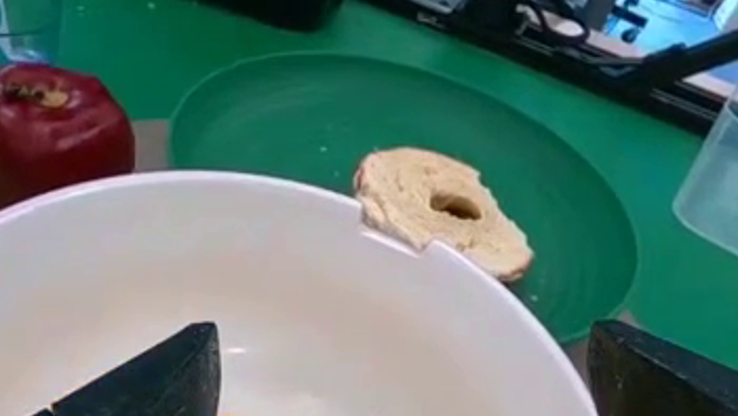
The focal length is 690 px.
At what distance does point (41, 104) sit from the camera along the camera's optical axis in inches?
10.05

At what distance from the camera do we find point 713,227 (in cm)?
47.1

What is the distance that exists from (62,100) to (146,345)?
4.10 inches

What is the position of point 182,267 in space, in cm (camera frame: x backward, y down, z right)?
(-22.6, 2.0, -6.3)

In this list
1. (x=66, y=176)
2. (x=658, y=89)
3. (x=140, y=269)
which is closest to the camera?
(x=140, y=269)

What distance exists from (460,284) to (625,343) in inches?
5.02

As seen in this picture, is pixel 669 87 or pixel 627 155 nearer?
pixel 627 155

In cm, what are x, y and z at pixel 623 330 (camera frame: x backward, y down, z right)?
(-10.2, 1.8, 3.8)

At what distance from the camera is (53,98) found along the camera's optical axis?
0.262m

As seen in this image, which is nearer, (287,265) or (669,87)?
(287,265)

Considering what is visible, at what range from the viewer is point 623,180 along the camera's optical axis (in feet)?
1.682

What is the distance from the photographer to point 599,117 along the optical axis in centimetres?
59.5

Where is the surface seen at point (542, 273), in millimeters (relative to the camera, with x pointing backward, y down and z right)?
(-378, 36, 95)

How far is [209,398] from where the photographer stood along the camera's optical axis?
0.316 ft

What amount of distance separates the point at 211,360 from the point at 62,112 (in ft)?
0.631

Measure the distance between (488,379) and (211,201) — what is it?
0.105 meters

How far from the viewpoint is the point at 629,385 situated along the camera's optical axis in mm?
94

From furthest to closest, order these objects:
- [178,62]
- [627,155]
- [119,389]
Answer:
[627,155], [178,62], [119,389]

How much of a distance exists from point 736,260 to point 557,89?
8.82 inches

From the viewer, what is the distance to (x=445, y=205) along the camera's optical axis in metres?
0.379

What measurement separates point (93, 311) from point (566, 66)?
1.732 feet

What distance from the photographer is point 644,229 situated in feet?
1.520
